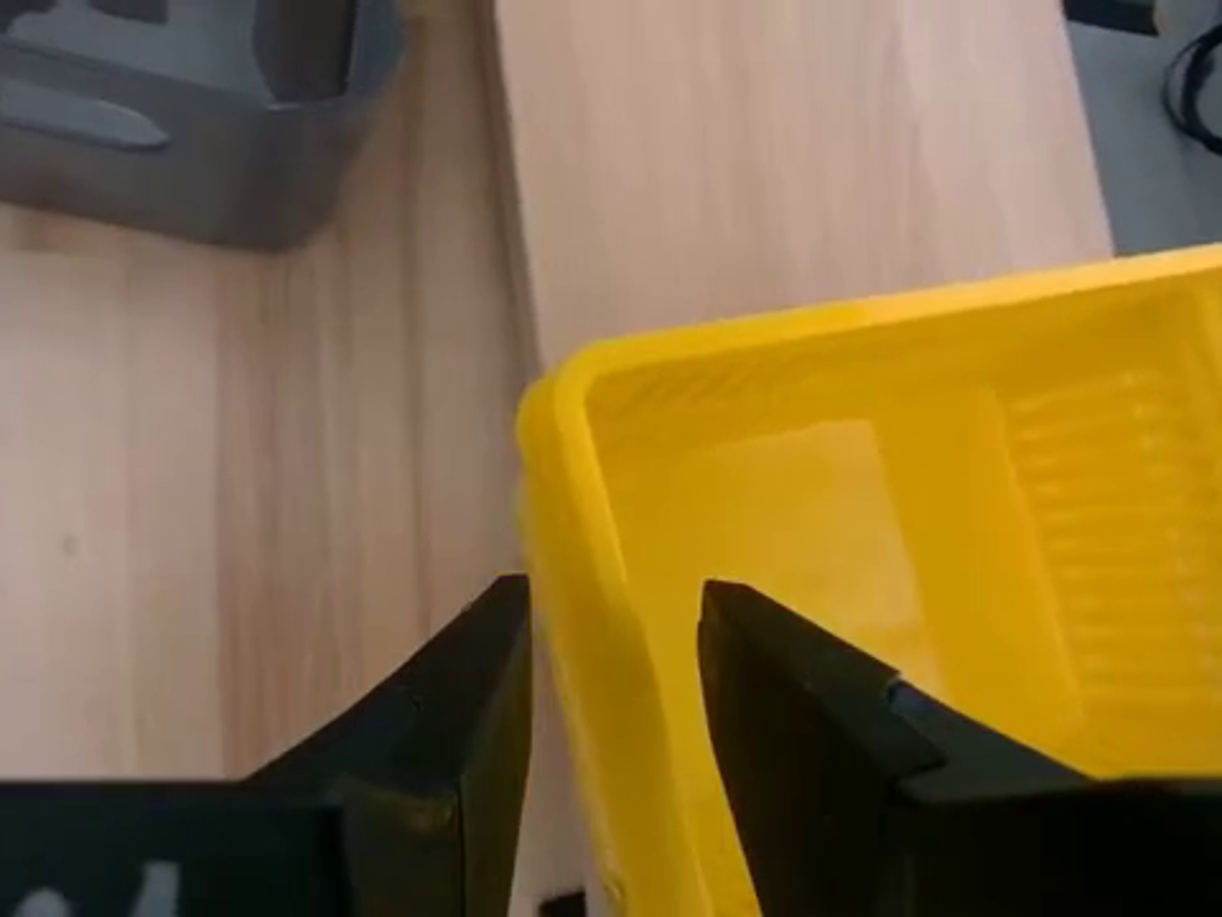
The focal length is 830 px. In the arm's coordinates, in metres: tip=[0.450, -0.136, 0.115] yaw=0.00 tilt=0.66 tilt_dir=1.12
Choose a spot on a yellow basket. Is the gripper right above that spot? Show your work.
Yellow basket: pixel (961, 510)
Where the gripper would land: (620, 603)
Gap right in the image ≈ 0.108 m
Gap up in the image ≈ 0.026 m
Image right, in the arm's axes = (cos(yaw), sin(yaw)) = (cos(0.00), sin(0.00)) = (1.000, 0.000)
Image up, in the arm's axes = (-sin(yaw), cos(yaw)) = (0.000, 1.000)
Move = gap right * image right + gap up * image up = 0.108 * (1.000, 0.000) + 0.026 * (0.000, 1.000) = (0.108, 0.026) m
Goal = tip + move = (0.450, -0.136) + (0.108, 0.026) = (0.558, -0.110) m
Distance to move = sqrt(0.108^2 + 0.026^2) = 0.111 m
Lined up (within 0.02 m)? 0.111 >= 0.02, so no
